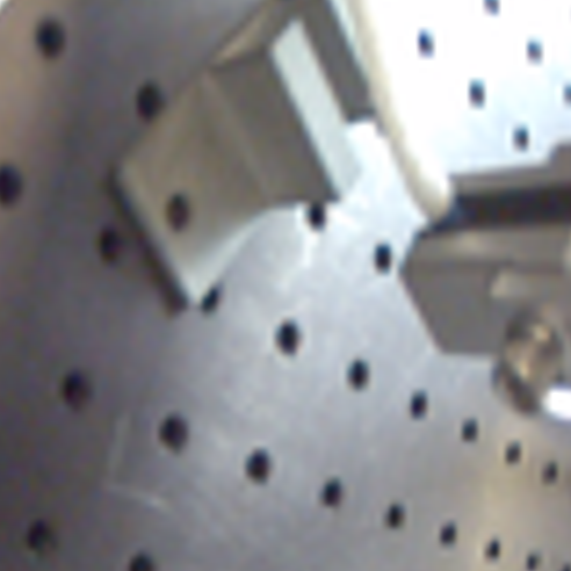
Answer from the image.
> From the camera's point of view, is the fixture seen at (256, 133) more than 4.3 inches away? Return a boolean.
true
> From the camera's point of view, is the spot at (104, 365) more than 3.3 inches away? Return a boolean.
true
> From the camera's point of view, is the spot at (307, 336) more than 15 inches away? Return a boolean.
false
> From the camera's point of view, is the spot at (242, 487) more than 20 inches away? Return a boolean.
false
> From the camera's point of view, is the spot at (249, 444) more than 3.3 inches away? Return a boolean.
true
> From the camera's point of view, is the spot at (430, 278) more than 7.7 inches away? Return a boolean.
false
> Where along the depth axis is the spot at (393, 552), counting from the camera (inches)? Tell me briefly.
The camera sees the spot at (393, 552) at a depth of 8.3 inches.
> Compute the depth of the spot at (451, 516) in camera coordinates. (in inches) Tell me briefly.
Along the camera's viewing axis, the spot at (451, 516) is 8.8 inches out.
